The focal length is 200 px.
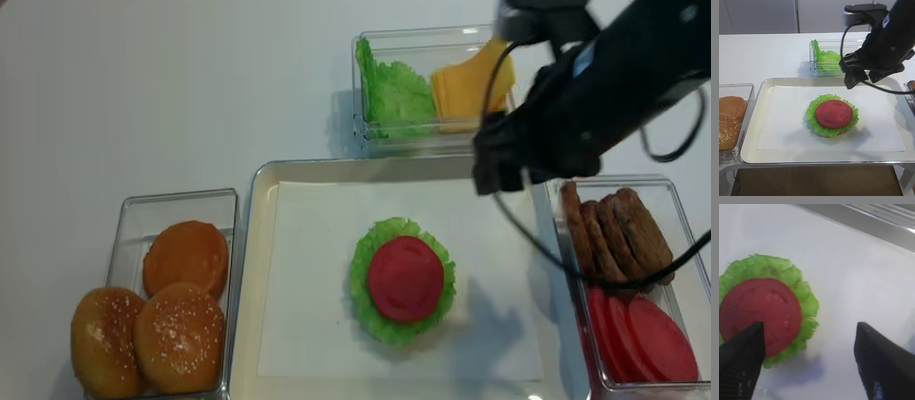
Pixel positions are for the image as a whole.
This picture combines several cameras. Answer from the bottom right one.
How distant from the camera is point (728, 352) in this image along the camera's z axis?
80 mm

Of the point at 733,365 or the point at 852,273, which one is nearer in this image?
the point at 733,365

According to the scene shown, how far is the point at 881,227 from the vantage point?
20.7cm

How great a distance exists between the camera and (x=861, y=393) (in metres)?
0.221

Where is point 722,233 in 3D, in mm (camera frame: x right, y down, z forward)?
(-109, -80, 227)

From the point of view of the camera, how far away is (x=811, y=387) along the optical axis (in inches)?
8.81

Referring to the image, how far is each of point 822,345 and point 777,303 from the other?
0.070m

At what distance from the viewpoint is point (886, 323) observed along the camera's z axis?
220 millimetres

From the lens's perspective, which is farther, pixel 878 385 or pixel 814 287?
pixel 814 287

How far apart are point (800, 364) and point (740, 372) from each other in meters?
0.144

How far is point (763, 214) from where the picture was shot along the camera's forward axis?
0.225 meters

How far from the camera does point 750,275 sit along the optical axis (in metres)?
0.204

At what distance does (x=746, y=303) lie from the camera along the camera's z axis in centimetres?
19.5

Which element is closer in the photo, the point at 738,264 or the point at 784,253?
the point at 738,264

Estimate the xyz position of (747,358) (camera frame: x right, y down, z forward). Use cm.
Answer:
(-3.2, 2.6, 9.3)

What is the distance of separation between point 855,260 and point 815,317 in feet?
0.256
